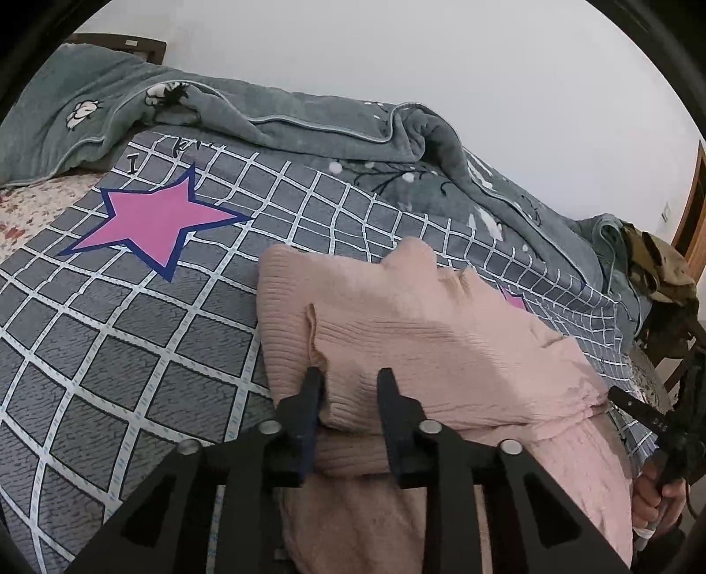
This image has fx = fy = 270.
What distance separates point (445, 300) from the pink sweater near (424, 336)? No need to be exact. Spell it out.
ten centimetres
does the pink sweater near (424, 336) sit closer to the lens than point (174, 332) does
no
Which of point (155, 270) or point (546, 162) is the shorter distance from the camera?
point (155, 270)
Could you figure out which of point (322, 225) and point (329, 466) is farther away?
point (322, 225)
